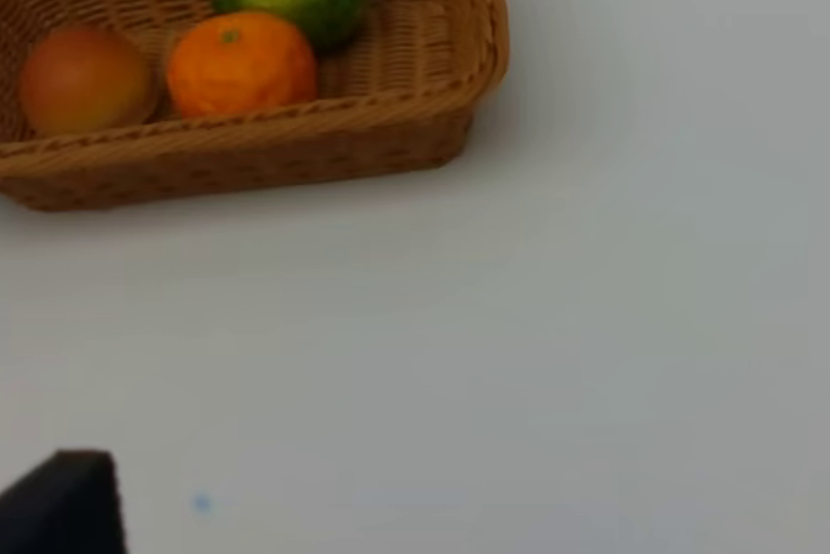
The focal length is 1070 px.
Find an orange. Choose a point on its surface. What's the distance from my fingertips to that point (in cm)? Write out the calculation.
Where the fingertips would meet: pixel (506, 496), depth ≈ 12.0 cm
Orange: pixel (243, 61), depth ≈ 52.0 cm
Ahead = object depth − fingertip depth = 52.0 − 12.0 = 40.0 cm
Right of the fingertips ≈ -11.2 cm
Down from the fingertips ≈ -10.8 cm
Straight-line distance = √(ahead² + right² + down²) = √(40.0² + (-11.2)² + (-10.8)²) = 42.9 cm
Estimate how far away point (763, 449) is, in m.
0.418
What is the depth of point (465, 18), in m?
0.568
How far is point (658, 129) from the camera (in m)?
0.548
